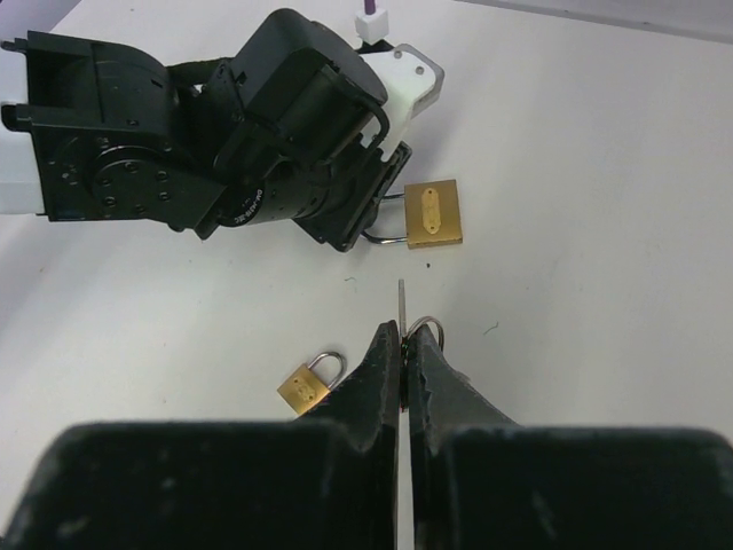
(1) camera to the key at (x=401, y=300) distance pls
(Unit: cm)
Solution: 43.8
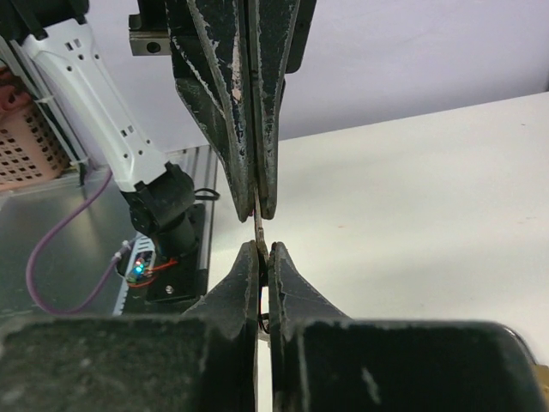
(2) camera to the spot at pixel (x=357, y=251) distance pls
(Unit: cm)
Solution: 52.2
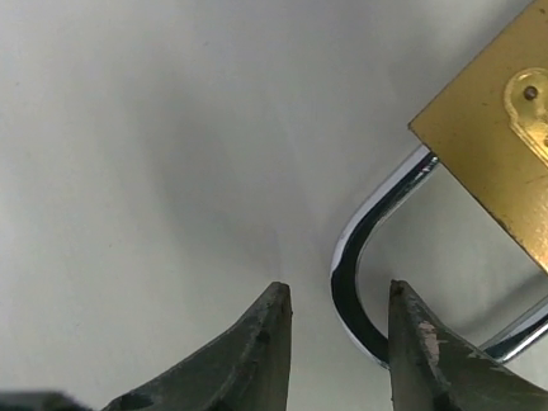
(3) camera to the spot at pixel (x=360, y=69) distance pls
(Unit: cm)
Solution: 14.1
